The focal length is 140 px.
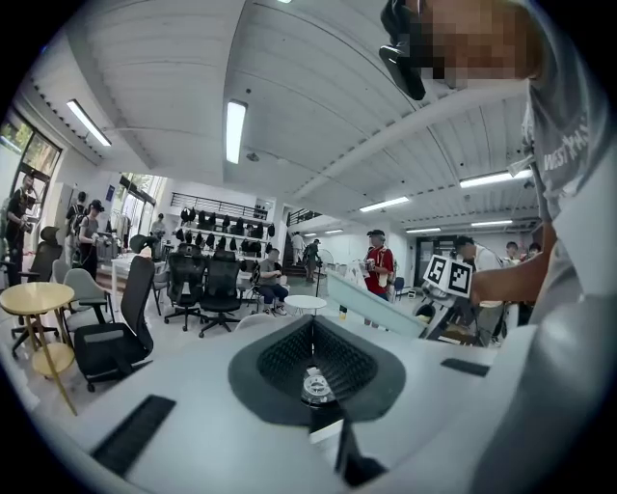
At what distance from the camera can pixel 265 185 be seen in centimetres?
354.9

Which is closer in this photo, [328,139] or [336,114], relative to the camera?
[336,114]

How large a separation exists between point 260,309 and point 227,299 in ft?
2.917

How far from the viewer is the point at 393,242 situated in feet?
15.378

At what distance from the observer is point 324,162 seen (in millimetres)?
2425

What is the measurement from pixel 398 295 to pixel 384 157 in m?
4.678

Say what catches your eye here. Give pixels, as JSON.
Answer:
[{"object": "pan", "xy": [371, 303]}]

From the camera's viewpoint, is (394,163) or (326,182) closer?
(394,163)

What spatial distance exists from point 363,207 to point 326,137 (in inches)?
76.89

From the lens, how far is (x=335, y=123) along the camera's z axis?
1.532m

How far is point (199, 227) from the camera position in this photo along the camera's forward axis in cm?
246.2

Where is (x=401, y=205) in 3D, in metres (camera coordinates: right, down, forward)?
(2.573, -1.154, 3.669)

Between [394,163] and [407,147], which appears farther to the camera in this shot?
[394,163]

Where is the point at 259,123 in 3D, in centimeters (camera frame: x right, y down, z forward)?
(-69.8, -169.6, 158.1)

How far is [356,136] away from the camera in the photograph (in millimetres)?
1709

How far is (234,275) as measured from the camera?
2108 mm

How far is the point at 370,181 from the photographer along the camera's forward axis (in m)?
2.837

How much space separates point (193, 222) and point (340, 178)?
10.449 feet
